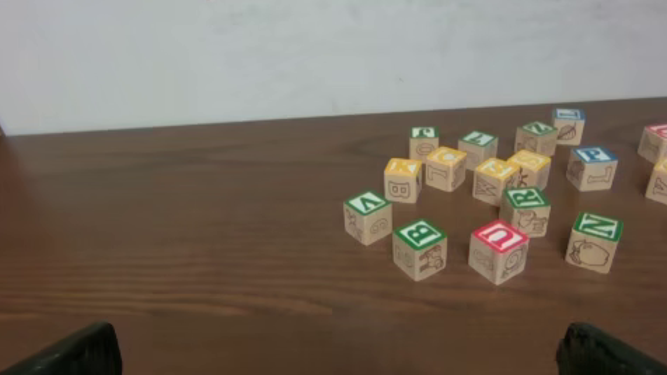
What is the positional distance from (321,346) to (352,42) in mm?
398

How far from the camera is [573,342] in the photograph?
88 millimetres

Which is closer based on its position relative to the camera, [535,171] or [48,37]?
[535,171]

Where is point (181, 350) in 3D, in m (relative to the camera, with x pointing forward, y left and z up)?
(0.303, 0.101, -0.109)

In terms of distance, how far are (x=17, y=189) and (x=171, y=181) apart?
0.610 ft

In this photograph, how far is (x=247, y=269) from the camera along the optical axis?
366 millimetres

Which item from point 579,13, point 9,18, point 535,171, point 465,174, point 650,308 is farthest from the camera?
point 9,18

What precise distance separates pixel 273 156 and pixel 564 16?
1.262 feet

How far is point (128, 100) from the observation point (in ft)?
2.06

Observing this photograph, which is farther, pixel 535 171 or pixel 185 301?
pixel 535 171

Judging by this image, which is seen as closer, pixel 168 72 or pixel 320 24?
pixel 320 24

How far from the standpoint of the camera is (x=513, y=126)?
542 mm

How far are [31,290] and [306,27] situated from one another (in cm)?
40.4

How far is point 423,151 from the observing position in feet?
1.57

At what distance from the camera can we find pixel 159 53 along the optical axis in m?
0.59

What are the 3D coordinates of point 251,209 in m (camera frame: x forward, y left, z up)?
(0.443, 0.079, -0.021)

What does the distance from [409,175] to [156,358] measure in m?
0.25

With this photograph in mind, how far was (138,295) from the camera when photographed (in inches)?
13.85

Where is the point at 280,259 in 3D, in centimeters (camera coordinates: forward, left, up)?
(37.4, 4.3, -5.9)

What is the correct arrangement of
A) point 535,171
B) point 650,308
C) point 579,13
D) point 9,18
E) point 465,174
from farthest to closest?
point 9,18, point 579,13, point 465,174, point 535,171, point 650,308

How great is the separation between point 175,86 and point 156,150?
9.7cm

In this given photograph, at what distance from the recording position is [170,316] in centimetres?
33.0

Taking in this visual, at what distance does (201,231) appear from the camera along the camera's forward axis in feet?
1.37
